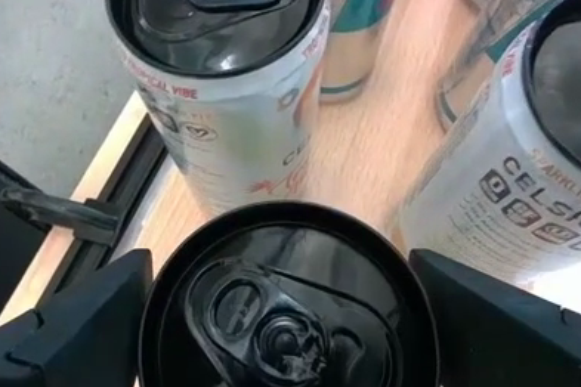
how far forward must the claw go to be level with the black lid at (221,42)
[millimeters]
23 mm.
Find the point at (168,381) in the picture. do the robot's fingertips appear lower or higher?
Higher.
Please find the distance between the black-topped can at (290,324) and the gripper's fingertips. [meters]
0.024 m.
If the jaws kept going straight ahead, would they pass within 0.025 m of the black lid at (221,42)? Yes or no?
No.
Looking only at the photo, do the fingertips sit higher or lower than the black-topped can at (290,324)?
Higher.
